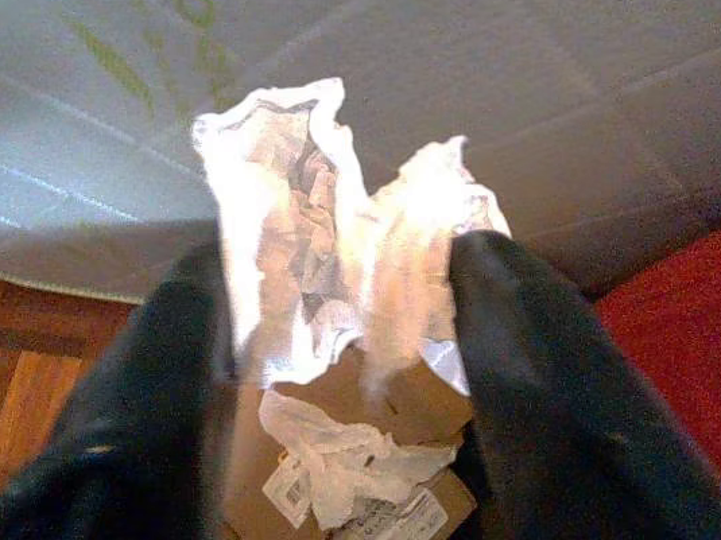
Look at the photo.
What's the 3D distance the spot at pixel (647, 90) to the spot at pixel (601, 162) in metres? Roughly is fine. around 0.06 m
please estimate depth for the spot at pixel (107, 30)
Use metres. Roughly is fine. around 0.21 m
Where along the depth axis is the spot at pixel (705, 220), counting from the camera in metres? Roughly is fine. around 0.31 m
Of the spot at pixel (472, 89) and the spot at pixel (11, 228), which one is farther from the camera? the spot at pixel (11, 228)
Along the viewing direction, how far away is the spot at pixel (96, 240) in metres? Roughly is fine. around 0.47 m
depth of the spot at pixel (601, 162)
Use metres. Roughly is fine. around 0.27 m
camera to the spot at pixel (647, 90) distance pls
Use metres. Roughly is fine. around 0.22 m
